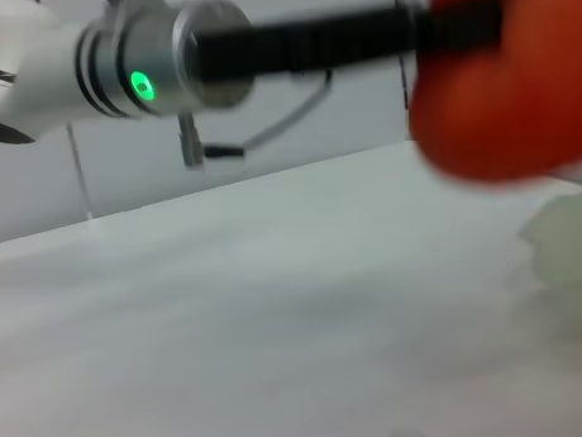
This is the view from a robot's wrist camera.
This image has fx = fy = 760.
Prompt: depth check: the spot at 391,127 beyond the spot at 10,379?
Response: Yes.

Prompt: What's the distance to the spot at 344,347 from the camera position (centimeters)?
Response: Roughly 48.6 centimetres.

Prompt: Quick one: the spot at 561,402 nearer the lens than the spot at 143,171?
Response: Yes.

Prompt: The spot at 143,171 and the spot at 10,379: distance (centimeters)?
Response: Roughly 38.8 centimetres.

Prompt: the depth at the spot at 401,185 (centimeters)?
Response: Roughly 79.1 centimetres.

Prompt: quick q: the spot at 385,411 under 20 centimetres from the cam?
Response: No.

